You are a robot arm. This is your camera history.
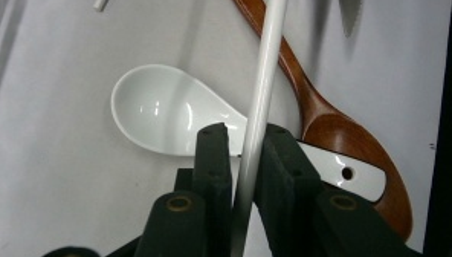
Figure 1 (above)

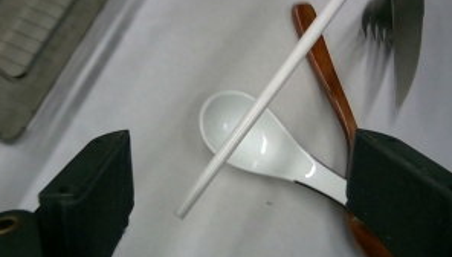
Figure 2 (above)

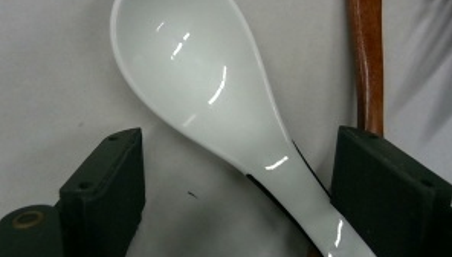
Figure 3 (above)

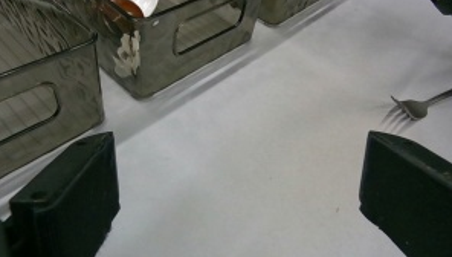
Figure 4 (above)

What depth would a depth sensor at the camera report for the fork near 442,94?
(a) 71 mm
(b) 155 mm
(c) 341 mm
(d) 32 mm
(c)
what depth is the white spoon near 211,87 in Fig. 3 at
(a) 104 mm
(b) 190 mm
(a)
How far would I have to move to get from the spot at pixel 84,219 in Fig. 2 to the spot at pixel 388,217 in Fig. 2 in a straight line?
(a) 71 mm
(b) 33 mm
(a)
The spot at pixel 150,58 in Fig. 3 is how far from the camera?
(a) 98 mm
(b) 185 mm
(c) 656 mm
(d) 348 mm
(a)
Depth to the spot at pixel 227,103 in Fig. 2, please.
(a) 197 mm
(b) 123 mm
(a)
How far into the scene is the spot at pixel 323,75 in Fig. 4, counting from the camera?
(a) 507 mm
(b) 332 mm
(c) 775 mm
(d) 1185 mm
(b)
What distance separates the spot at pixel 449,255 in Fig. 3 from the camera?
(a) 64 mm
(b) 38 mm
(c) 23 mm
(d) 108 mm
(a)
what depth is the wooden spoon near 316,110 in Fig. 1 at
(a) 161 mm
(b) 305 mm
(a)
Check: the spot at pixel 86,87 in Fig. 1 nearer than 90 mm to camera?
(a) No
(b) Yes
(a)
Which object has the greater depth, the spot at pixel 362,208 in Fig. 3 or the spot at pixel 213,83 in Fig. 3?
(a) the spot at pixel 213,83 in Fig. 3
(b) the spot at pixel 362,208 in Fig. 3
(a)
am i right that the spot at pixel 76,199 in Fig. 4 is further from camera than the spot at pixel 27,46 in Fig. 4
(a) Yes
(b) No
(b)
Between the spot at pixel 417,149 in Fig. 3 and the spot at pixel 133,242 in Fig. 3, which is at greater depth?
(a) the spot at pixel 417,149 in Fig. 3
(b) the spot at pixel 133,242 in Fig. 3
(a)
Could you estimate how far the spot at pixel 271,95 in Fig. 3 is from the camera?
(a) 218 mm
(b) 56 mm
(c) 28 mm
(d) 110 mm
(d)
